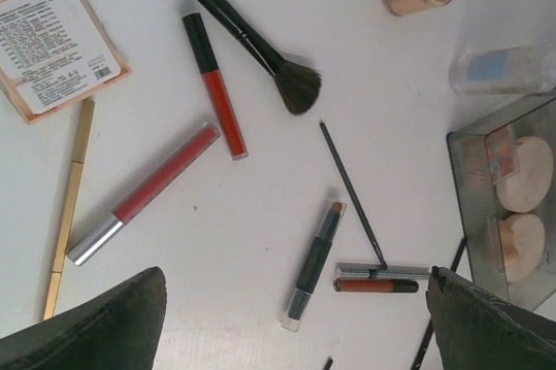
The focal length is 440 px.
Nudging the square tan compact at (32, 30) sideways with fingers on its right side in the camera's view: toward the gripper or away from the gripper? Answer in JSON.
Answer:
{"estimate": "away from the gripper"}
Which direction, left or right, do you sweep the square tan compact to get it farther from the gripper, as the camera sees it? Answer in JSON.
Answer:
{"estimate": "left"}
